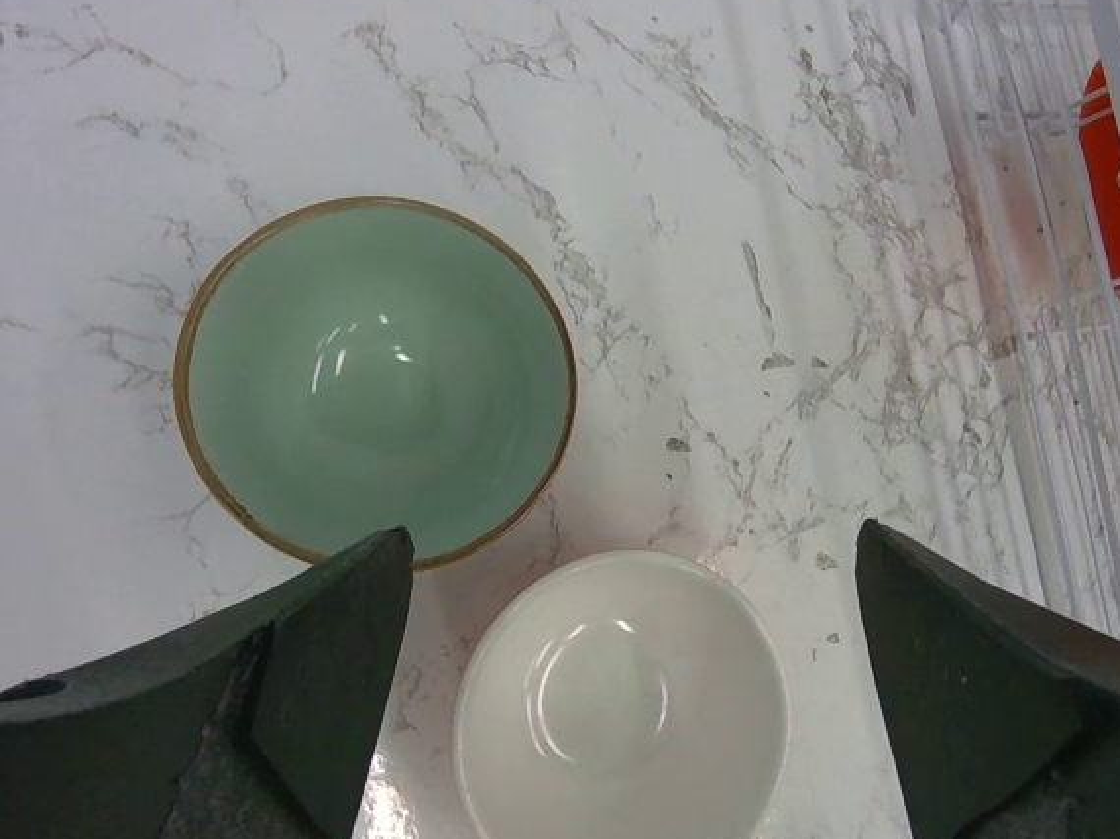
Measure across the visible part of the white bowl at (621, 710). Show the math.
True size ≈ 11.4 cm
Edges: (454, 730), (784, 730)
Size in pixels = 784 − 454 = 330 px
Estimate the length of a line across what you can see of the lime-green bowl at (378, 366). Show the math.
True size ≈ 12.0 cm
Edges: (175, 369), (575, 391)
Size in pixels = √((575 − 175)² + (391 − 369)²) = 401 px
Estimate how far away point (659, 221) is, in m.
0.342
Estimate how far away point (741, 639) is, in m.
0.279
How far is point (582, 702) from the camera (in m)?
0.293
